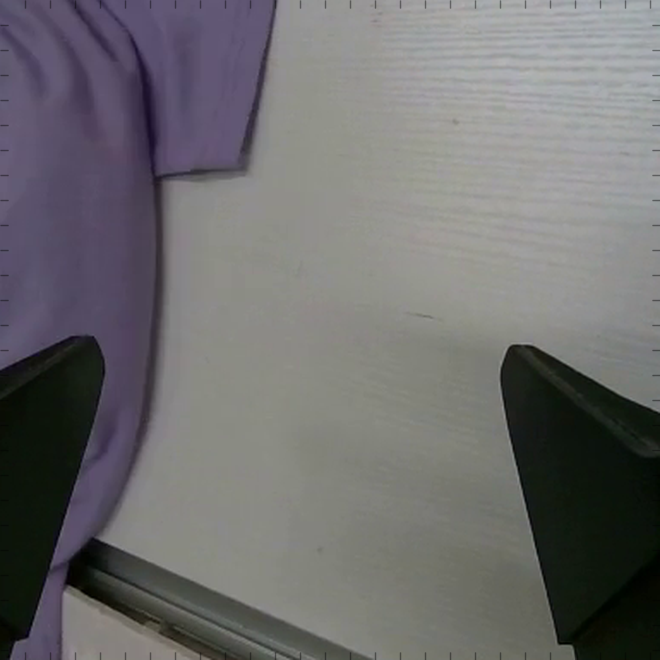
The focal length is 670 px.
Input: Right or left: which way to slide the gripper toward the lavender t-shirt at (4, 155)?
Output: Left, as far as I can tell.
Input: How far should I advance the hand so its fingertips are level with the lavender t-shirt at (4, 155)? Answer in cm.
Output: About 17.6 cm.
